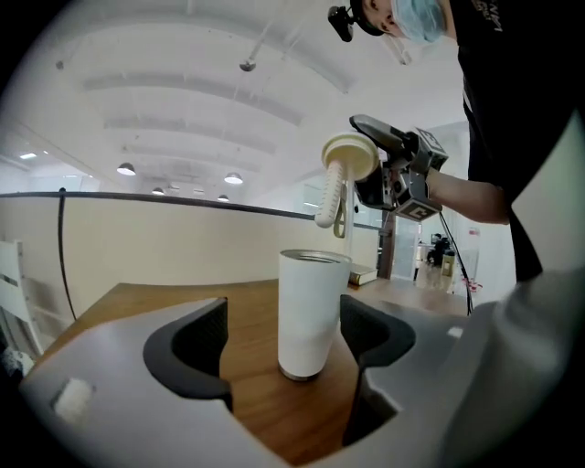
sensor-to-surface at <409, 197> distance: 149 mm.
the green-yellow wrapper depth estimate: No green-yellow wrapper in this image.
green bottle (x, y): Green bottle not found.
